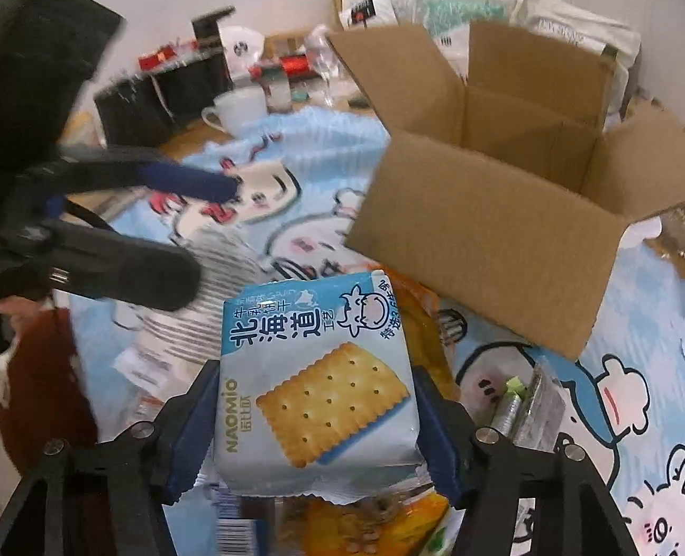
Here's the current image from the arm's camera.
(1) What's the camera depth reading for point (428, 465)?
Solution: 0.079 m
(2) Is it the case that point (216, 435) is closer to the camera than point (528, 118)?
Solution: yep
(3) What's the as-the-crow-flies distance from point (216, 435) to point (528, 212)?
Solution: 0.153 m
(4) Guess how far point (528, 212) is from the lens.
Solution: 0.131 m
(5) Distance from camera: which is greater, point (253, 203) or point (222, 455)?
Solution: point (253, 203)
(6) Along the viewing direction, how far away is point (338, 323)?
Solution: 0.108 m
